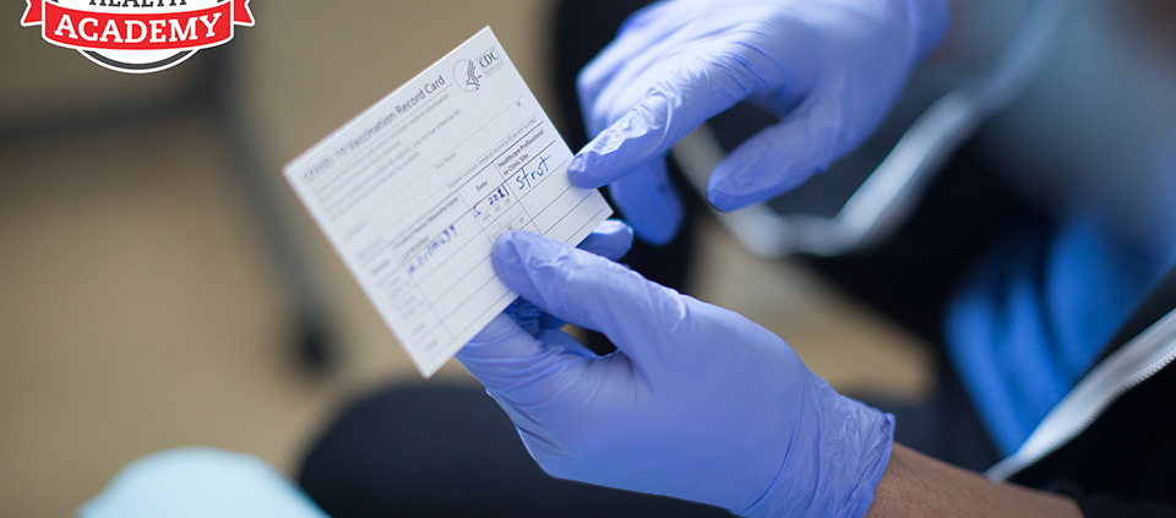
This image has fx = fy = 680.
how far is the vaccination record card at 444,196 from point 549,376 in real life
Looks like 6.4 centimetres.
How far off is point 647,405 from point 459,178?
About 9.2 centimetres, straight-line.
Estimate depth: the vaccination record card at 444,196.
20.6 centimetres, roughly.
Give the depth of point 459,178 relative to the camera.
Somewhere near 20.9 centimetres.
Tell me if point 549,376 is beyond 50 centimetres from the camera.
Nope
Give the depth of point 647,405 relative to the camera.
Point 647,405 sits about 21.5 centimetres away.
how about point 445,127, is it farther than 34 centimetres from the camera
Nope
